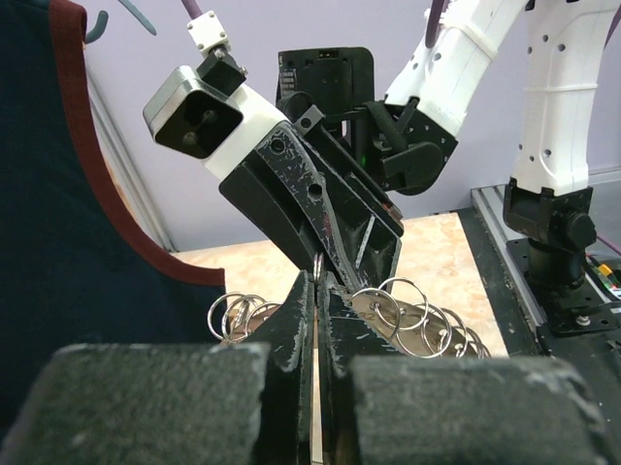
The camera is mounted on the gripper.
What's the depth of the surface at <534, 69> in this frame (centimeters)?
38.4 centimeters.
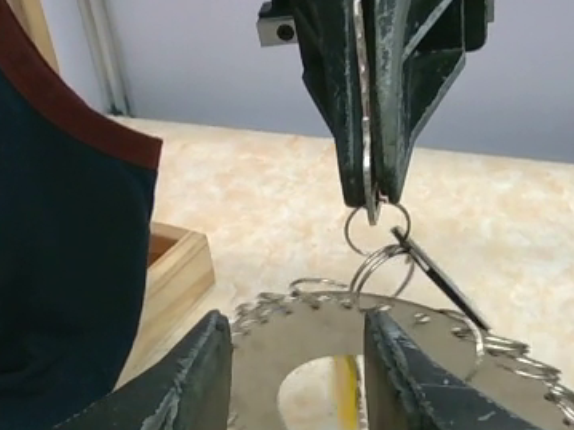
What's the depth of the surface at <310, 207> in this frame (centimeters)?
61.6 centimeters.
